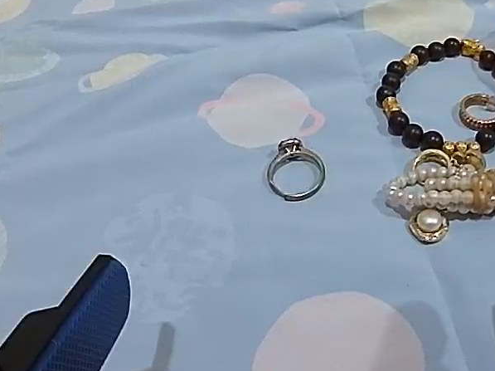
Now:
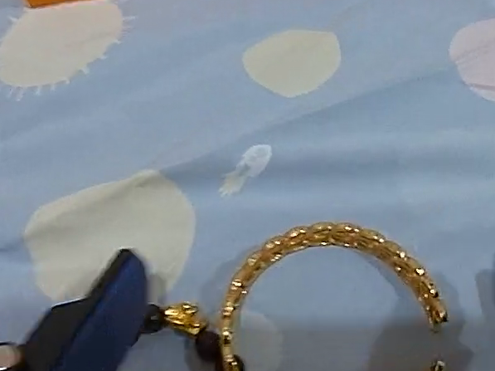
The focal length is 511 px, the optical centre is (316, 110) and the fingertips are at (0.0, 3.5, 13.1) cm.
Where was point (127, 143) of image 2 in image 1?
out of view
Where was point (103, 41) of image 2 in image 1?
out of view
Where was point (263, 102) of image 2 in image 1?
out of view
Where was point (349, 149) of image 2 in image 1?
out of view
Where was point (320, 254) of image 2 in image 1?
out of view
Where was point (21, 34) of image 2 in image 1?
out of view
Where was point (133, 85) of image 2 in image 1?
out of view
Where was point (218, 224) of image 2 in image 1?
[487, 13]
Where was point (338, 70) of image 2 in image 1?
out of view
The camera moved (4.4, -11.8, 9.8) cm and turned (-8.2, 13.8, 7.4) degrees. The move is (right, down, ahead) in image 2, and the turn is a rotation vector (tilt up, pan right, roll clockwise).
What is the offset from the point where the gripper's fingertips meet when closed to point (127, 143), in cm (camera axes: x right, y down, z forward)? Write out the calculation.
Same point in image 1: out of view, so can't triangulate
Depth ≈ 15.7 cm
Right of the camera ≈ -6.1 cm
Down from the camera ≈ 1.1 cm
From the fingertips = (right, down, depth) - fingertips = (-6.1, 1.1, 15.7) - (0.0, 3.5, 13.1) = (-6.1, -2.4, 2.6) cm
Would closing now pinch that exact spot? no
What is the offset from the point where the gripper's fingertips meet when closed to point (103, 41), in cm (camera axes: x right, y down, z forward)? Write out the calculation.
Same point in image 1: out of view, so can't triangulate
Depth ≈ 18.9 cm
Right of the camera ≈ -8.5 cm
Down from the camera ≈ -2.7 cm
From the fingertips = (right, down, depth) - fingertips = (-8.5, -2.7, 18.9) - (0.0, 3.5, 13.1) = (-8.5, -6.2, 5.8) cm
Would closing now pinch that exact spot? no
